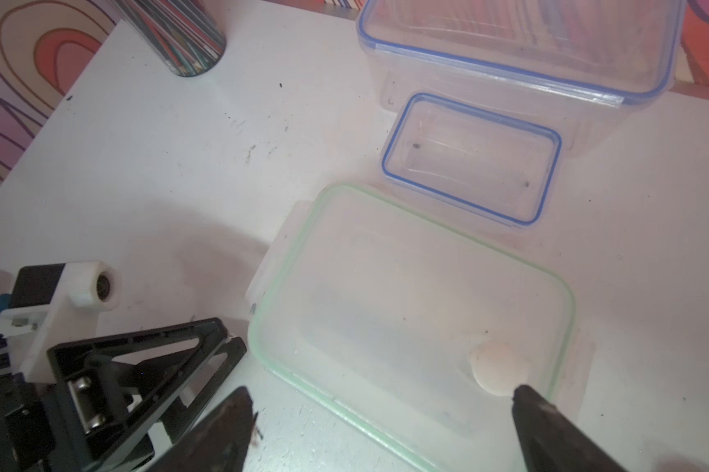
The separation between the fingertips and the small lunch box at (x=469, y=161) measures 246mm.
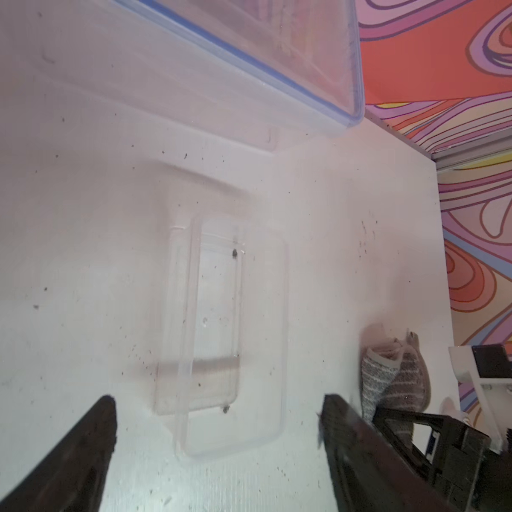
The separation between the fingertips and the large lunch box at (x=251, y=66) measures 161mm.
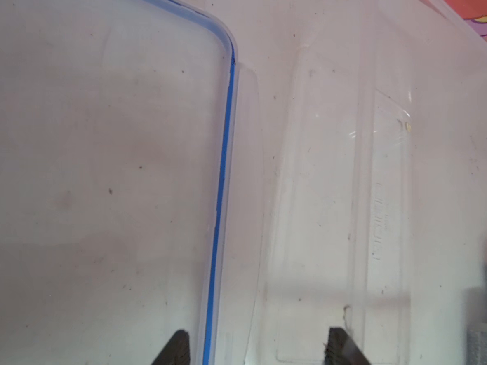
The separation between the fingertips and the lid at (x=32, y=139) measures 131mm.
